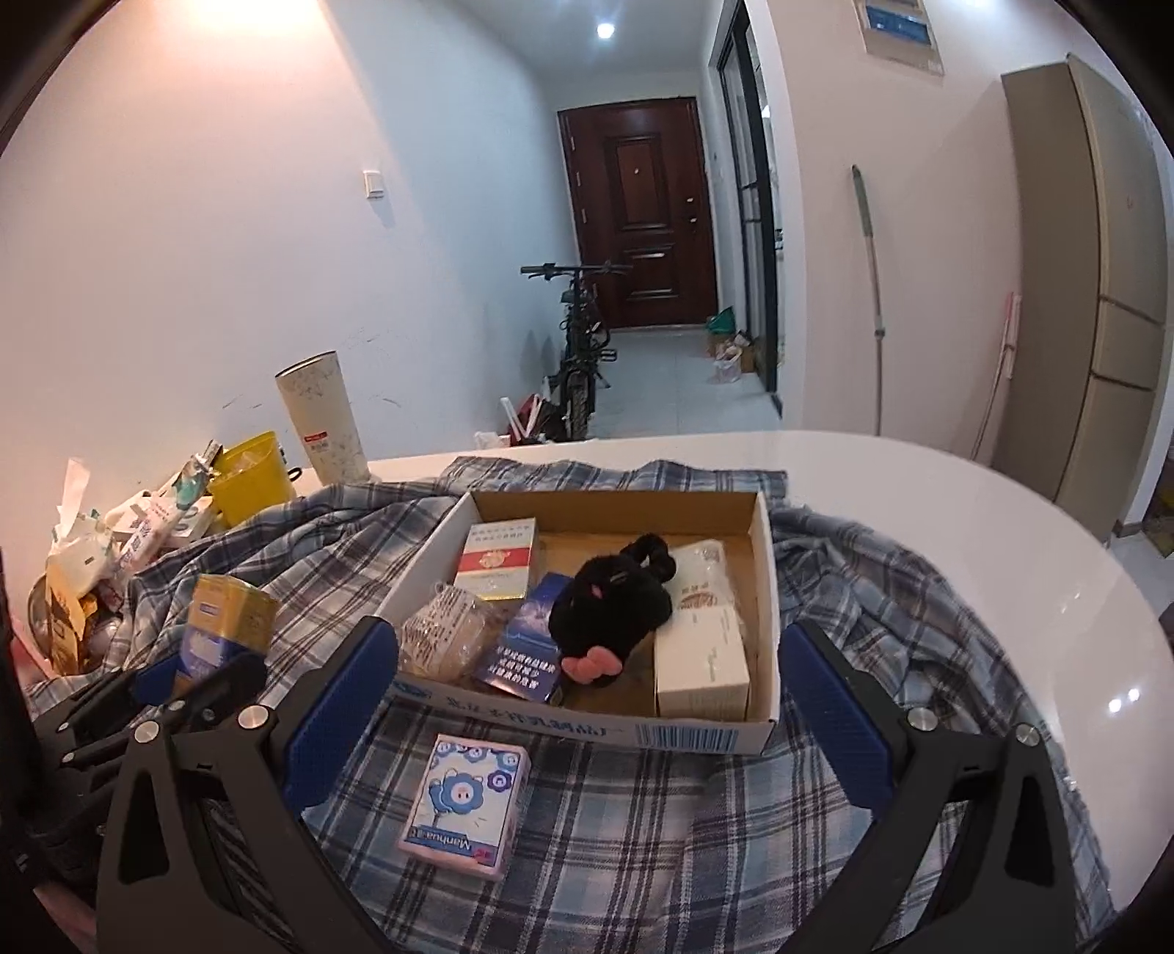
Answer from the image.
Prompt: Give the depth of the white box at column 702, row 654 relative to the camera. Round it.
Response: ~8 in

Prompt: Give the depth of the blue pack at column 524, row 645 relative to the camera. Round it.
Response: ~10 in

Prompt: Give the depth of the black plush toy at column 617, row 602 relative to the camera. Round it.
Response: ~9 in

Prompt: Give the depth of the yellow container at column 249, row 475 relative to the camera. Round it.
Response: ~16 in

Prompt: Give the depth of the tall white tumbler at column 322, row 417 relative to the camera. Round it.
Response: ~18 in

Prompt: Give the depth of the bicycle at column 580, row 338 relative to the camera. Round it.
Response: ~94 in

